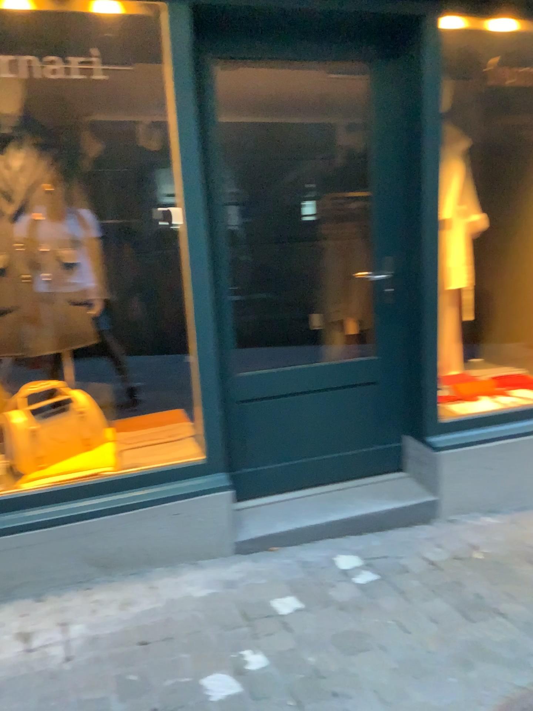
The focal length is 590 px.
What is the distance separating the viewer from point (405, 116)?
8.14ft

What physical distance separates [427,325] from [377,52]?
1.14m

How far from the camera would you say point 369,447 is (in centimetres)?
272

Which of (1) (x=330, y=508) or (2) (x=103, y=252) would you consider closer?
(2) (x=103, y=252)

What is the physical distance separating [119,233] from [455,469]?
1.71 meters

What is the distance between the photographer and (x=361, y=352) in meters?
2.73

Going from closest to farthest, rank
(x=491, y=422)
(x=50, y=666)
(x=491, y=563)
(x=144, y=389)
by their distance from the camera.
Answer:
(x=50, y=666), (x=491, y=563), (x=491, y=422), (x=144, y=389)

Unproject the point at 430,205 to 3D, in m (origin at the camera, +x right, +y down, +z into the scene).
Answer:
(0.69, -0.59, 2.44)

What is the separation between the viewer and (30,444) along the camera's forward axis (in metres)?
2.33

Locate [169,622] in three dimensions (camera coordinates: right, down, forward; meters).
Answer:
(-0.31, 0.89, 1.90)

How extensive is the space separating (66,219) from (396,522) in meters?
1.88

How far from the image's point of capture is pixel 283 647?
69.8 inches

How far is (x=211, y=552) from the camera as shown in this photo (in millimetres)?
2275

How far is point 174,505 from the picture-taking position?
2232 mm

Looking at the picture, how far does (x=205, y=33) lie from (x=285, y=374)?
1378mm

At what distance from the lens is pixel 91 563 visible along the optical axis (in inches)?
85.3

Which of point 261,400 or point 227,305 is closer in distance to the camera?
point 227,305

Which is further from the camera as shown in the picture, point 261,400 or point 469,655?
point 261,400

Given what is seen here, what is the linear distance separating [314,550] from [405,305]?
1.13 metres

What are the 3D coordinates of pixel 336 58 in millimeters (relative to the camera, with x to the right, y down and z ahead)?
(287, -1175, 2385)

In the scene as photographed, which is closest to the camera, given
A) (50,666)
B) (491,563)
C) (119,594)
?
(50,666)

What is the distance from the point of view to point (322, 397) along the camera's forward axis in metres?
2.62

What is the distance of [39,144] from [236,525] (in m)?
1.64
